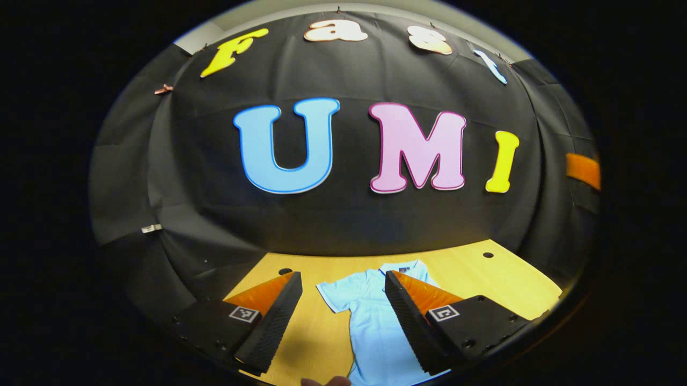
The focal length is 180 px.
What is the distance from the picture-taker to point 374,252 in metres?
0.641

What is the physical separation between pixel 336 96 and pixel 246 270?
87.9 cm

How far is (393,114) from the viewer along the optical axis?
0.440m

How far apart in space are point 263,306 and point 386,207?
51.1 centimetres

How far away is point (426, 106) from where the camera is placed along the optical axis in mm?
433

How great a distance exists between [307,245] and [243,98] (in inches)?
25.76

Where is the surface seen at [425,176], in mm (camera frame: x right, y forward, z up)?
(262, 499, 74)

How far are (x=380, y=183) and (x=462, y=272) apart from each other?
48.1 cm

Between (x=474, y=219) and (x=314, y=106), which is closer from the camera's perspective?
(x=314, y=106)

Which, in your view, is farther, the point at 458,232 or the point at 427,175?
the point at 458,232

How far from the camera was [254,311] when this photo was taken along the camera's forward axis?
64 millimetres

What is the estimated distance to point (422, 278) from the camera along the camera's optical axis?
0.467m

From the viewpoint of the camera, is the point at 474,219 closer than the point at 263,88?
No

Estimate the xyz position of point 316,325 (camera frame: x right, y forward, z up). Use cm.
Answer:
(-6.5, 30.7, -36.4)

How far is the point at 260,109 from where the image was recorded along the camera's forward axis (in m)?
0.420

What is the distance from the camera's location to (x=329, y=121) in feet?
1.460

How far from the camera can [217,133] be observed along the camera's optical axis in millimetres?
431

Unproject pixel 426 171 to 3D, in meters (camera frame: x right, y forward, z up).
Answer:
(0.264, 0.493, 0.091)

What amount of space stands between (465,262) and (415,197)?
382 millimetres

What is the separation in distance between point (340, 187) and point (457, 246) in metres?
0.619

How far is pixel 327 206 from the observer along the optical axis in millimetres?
546
